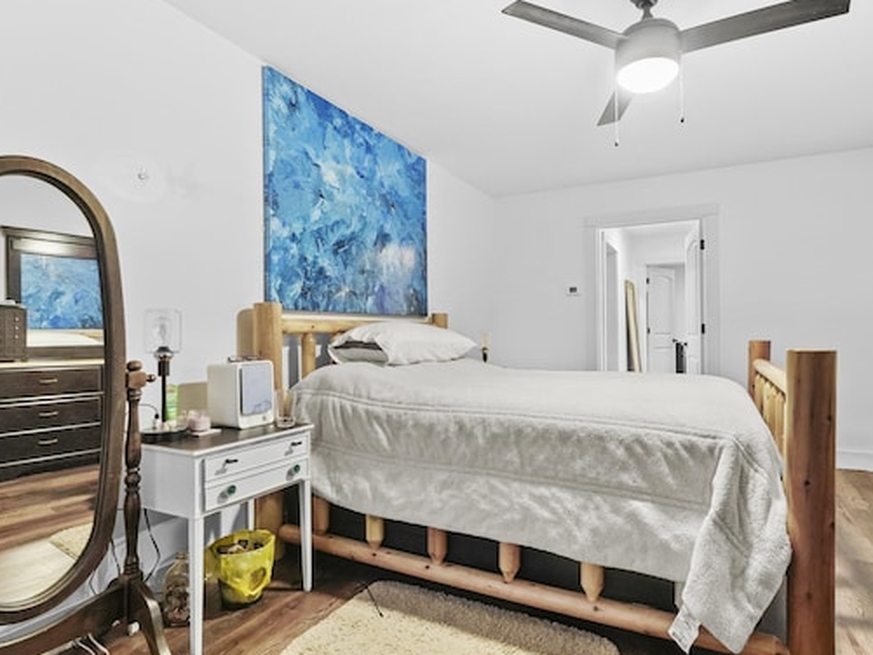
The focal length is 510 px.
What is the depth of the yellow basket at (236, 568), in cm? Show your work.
Edges: (240, 530), (240, 607)
Real size: about 28.5 cm
Size in pixels = 607 - 530 = 77 px
Distance from the camera = focal length * real size / size in pixels = 510 * 28.5 / 77 = 188.8 cm
